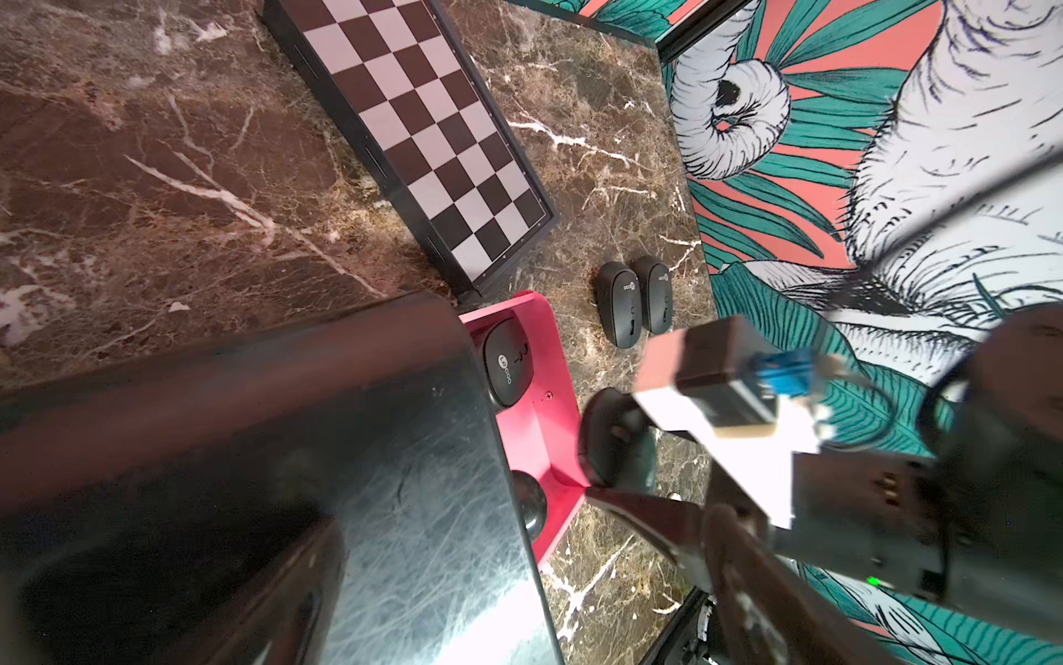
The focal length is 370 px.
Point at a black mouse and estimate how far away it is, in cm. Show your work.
Pixel: (618, 282)
Opposite edges: (597, 308), (640, 302)
Apparent size = sqrt((640 - 597)**2 + (308 - 302)**2) = 43 px
Physical size ~ 5.4 cm
Distance = focal length * physical size / apparent size = 370 * 5.4 / 43 = 46.5 cm
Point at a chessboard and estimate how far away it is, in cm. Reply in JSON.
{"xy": [382, 61], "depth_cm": 27.9}
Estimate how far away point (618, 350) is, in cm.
45.3
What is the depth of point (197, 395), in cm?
9.2
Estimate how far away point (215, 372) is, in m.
0.097
